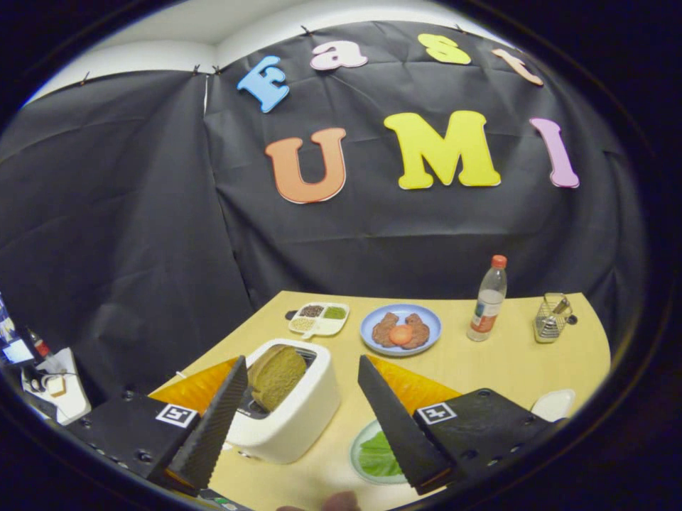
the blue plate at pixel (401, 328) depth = 53.3cm
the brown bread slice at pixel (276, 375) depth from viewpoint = 22.5cm
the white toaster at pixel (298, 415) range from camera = 19.9cm
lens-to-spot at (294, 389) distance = 23.0cm
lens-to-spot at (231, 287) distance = 97.5cm
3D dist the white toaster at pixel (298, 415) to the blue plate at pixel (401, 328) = 38.7cm
